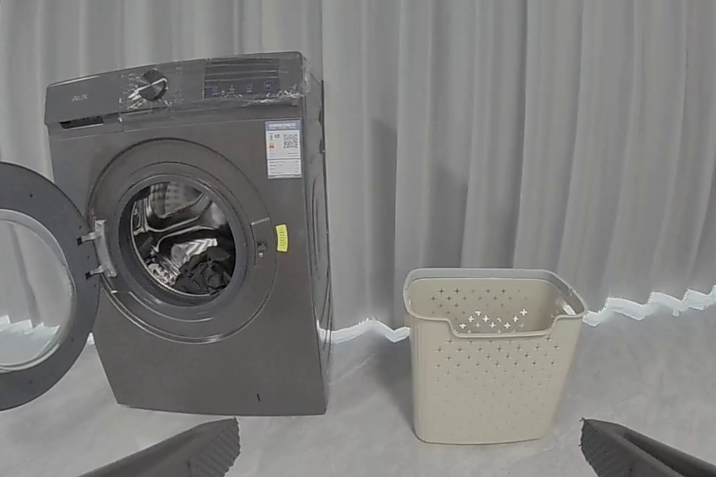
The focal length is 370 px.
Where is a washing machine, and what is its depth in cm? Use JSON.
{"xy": [189, 274], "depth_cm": 85.1}
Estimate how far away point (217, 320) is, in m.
0.765
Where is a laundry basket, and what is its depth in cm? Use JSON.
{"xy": [492, 335], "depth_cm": 69.2}
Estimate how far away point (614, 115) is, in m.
1.125
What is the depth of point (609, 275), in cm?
129.0
